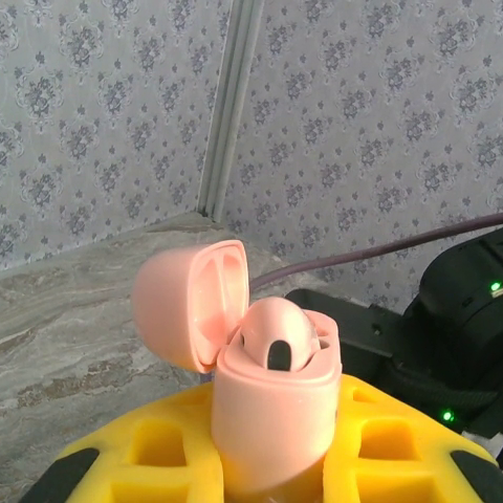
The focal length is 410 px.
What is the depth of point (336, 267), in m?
0.796
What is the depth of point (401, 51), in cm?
62.1
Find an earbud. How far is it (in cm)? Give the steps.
Location: (278, 334)
Endpoints: (249, 310), (307, 361)
Apparent size = √((307 − 249)² + (361 − 310)²) = 77 px
Real size ≈ 1.2 cm
Depth = focal length × real size / apparent size = 410 × 1.2 / 77 = 6.4 cm
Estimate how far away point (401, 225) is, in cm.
69.7
